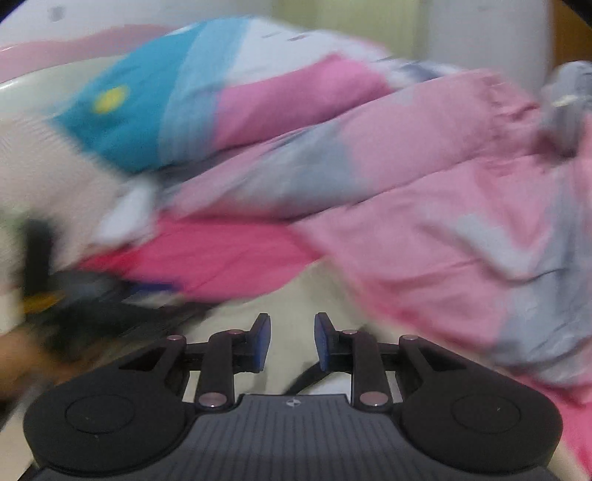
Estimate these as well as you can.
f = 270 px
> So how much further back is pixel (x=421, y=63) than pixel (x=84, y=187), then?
With pixel (x=84, y=187) set to zero depth, pixel (x=421, y=63) sits at 2.8 inches.
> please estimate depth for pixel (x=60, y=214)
Along the camera's viewing axis, pixel (x=60, y=214) is 10.5 inches out.
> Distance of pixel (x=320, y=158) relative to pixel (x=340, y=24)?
The estimated distance from pixel (x=320, y=158) to pixel (x=340, y=24) is 68.0 inches.
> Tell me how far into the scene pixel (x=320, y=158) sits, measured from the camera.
From where the picture was taken, pixel (x=320, y=158) is about 13.3 inches away.
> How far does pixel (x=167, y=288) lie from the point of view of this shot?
The distance from the camera to pixel (x=167, y=288) is 10.0 inches.
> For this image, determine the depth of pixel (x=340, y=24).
The distance between the lens and pixel (x=340, y=24) is 52.2 inches.
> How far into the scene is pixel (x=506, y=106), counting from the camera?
The camera is separated from pixel (x=506, y=106) by 11.8 inches.
